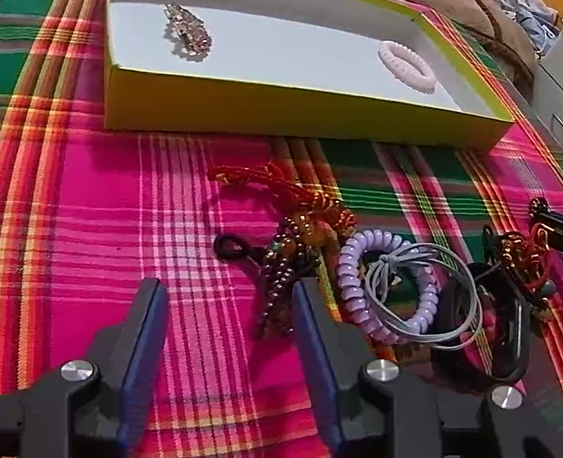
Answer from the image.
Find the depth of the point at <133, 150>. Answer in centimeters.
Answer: 17 cm
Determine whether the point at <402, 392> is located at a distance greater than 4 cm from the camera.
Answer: yes
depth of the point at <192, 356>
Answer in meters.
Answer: 0.14 m
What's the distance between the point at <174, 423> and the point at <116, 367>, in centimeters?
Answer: 5 cm
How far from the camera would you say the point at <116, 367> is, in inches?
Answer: 3 in
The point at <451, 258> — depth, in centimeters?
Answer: 18 cm
